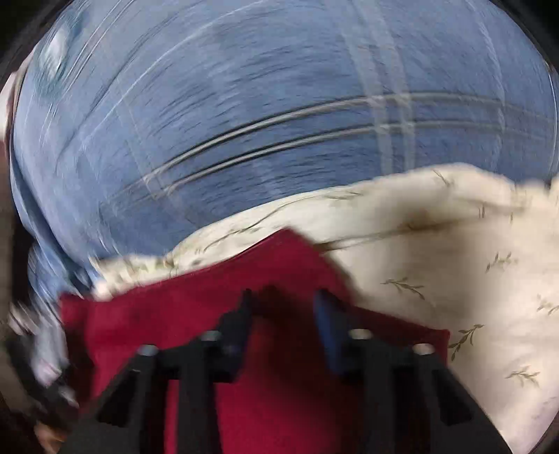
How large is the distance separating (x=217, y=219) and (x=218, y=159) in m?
0.051

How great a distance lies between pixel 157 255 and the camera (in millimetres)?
228

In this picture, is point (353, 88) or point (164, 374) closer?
point (164, 374)

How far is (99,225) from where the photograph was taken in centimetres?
19.6

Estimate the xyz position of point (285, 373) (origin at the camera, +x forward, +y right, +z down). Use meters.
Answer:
(0.100, 0.001, 0.073)

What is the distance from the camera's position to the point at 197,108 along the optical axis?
110 millimetres

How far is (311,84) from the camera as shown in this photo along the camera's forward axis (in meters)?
0.094

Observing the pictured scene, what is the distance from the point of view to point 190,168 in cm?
13.8

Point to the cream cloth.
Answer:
(454,262)

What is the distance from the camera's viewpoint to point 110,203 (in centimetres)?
17.2

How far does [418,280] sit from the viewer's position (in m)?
0.110

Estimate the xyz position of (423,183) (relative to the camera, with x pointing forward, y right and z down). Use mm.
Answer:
(116, 92, -37)

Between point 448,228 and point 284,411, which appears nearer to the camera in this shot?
point 284,411

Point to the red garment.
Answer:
(182, 314)

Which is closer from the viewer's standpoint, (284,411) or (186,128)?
(284,411)

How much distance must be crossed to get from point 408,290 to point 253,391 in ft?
0.350

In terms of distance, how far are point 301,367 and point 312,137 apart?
0.129 m

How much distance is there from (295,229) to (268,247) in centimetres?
2.2

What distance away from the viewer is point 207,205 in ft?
0.517
